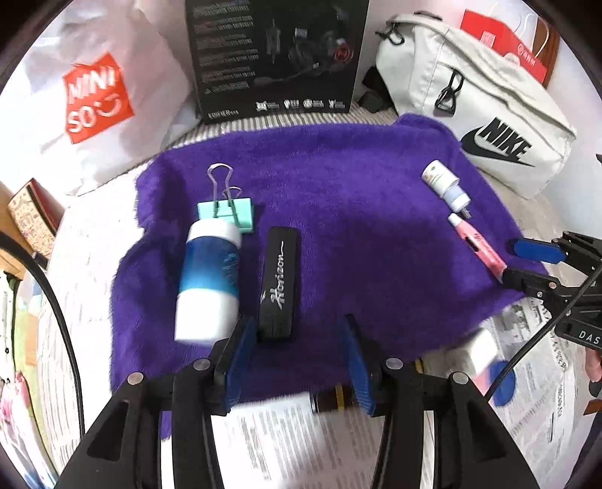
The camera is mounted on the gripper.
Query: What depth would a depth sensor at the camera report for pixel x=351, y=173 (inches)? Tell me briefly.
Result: Roughly 8.3 inches.
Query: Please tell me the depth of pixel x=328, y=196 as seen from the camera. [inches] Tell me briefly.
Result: About 7.7 inches.
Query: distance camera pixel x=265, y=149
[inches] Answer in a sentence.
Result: Its depth is about 7.9 inches.
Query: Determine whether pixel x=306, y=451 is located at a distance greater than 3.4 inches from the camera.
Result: Yes
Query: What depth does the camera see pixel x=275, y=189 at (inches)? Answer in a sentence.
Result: Its depth is about 7.7 inches.
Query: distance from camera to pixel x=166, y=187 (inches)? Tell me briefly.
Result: Approximately 6.5 inches.
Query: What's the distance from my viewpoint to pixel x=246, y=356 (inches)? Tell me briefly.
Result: Somewhere near 3.7 inches.
